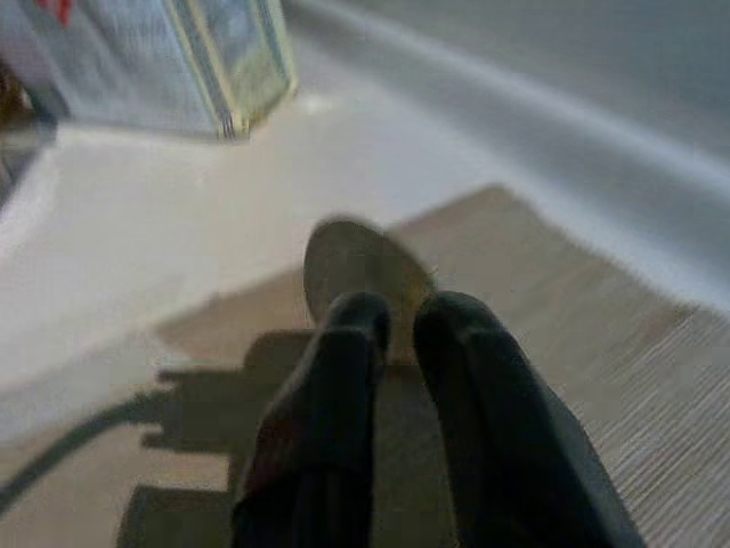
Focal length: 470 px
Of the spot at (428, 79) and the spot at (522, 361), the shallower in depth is the spot at (522, 361).
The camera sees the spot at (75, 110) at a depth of 25.4 centimetres.
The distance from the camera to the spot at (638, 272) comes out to 16.1 centimetres.
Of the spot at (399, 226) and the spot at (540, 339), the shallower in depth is the spot at (540, 339).
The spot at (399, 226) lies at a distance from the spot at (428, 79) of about 10.5 centimetres.
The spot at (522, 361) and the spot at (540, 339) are 7.4 centimetres apart.
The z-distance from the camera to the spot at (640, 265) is 16.2 centimetres.
